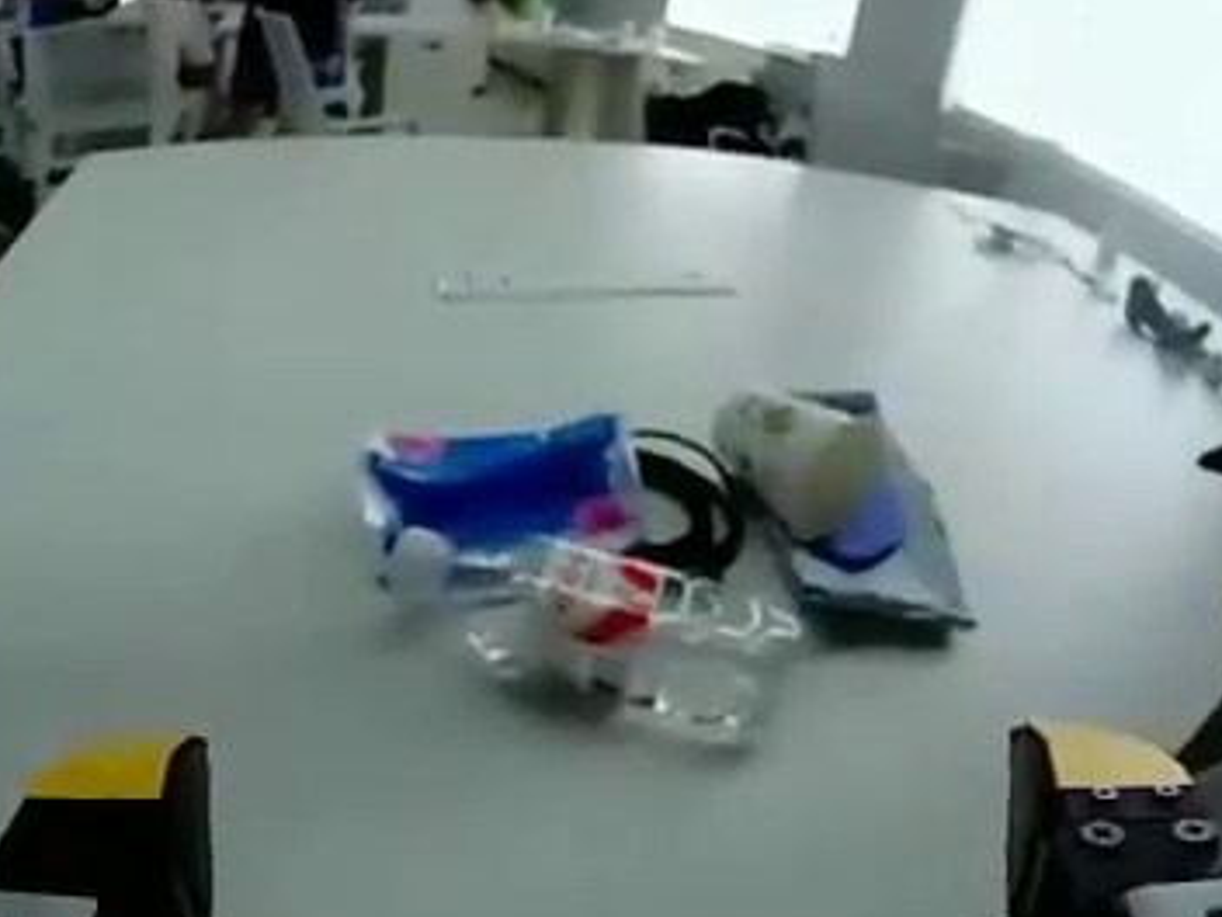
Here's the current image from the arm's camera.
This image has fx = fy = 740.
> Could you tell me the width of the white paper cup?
2.3 inches
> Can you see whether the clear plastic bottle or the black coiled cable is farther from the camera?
The black coiled cable
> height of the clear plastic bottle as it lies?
2.2 inches
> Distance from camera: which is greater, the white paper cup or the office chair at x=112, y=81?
The office chair
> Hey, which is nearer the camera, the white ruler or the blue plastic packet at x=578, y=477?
The blue plastic packet
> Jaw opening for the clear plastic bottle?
2.5 inches
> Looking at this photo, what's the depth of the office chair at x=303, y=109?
73.6 inches
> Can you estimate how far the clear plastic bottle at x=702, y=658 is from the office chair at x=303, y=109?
81.6 inches
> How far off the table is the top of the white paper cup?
3.1 inches
